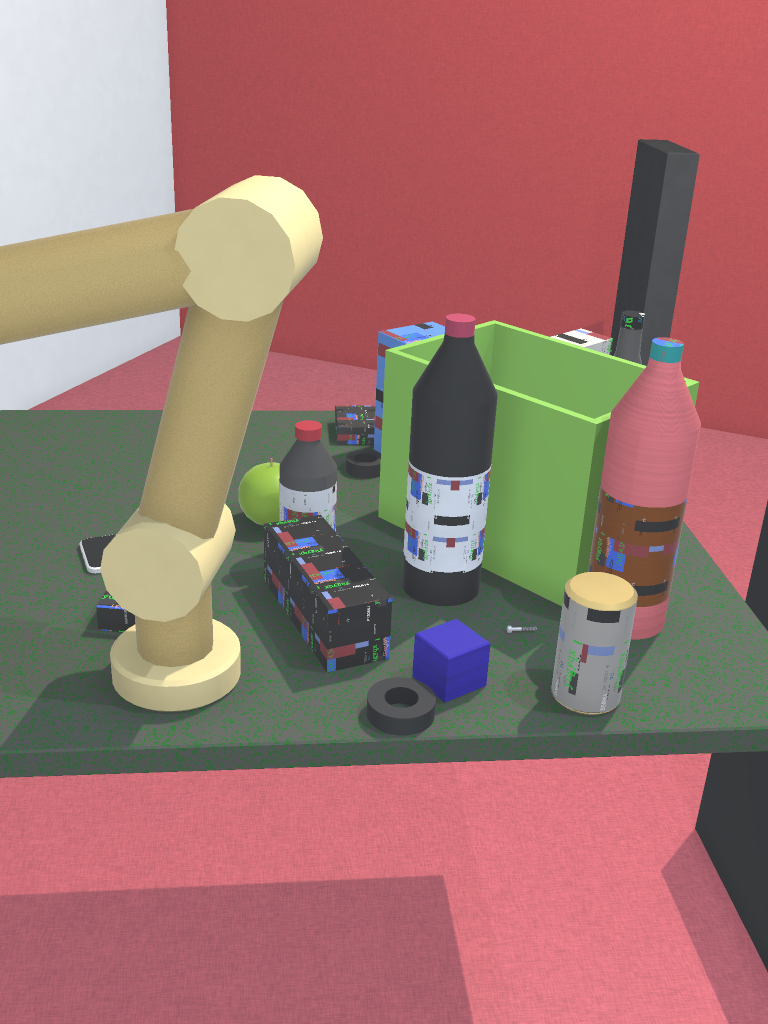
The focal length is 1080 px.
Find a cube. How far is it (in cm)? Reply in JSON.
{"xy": [451, 659], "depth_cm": 100.8}
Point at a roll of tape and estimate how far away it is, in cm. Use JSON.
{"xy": [398, 716], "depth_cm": 97.6}
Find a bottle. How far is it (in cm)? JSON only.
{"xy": [647, 484], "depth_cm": 106.3}
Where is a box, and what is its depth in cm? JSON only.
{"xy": [327, 593], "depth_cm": 106.0}
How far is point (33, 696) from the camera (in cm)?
101.2
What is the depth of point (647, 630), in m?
1.141
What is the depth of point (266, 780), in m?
2.273
